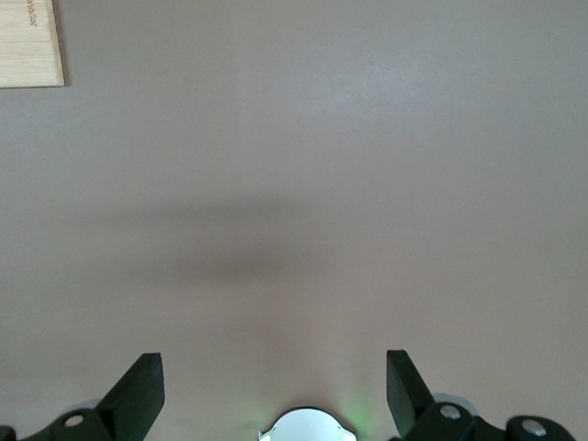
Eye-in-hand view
Which one is more in the foreground, the spot at pixel (522, 192) or the spot at pixel (21, 431)?
the spot at pixel (522, 192)
I'm checking: the spot at pixel (259, 330) further than 20 in from the camera? Answer yes or no.
yes
Please compute the straight-line distance between the spot at pixel (21, 431) and the spot at pixel (522, 192).
41.4 in
